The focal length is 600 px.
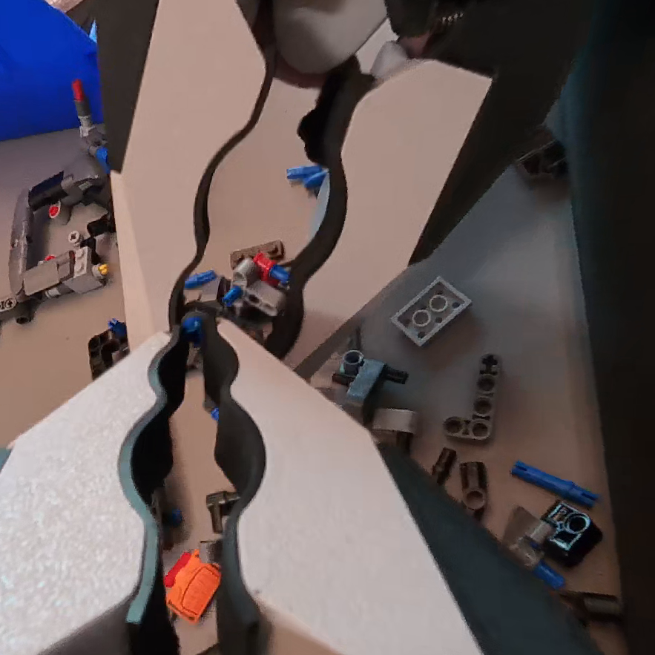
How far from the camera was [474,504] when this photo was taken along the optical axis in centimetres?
20.6

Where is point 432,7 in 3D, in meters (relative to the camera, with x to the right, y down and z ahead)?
(0.018, -0.061, 0.131)

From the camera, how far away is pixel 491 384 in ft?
0.73

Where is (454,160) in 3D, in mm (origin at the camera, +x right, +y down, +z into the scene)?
(24, -34, 142)

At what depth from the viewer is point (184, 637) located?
210 millimetres

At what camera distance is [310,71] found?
156 millimetres

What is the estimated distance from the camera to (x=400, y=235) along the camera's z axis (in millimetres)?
146

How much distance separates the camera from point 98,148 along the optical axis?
293 millimetres

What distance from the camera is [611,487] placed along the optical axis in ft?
0.64

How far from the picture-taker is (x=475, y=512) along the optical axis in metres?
0.20

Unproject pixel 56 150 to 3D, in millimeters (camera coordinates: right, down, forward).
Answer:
(-164, -105, 344)

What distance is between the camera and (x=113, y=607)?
0.06 meters

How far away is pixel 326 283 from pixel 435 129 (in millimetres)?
39
